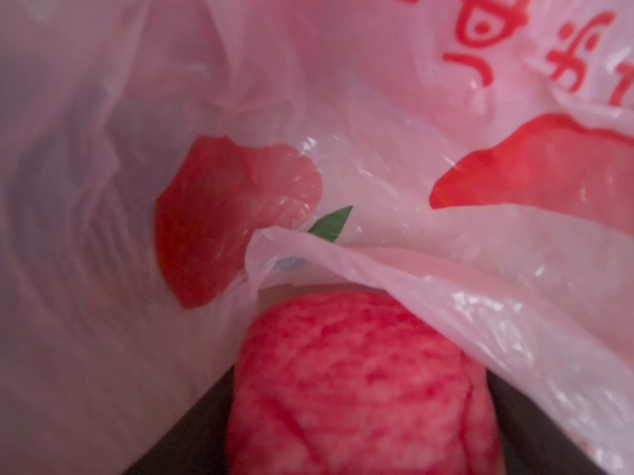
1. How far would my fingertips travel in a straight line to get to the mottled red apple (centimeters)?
3.4 cm
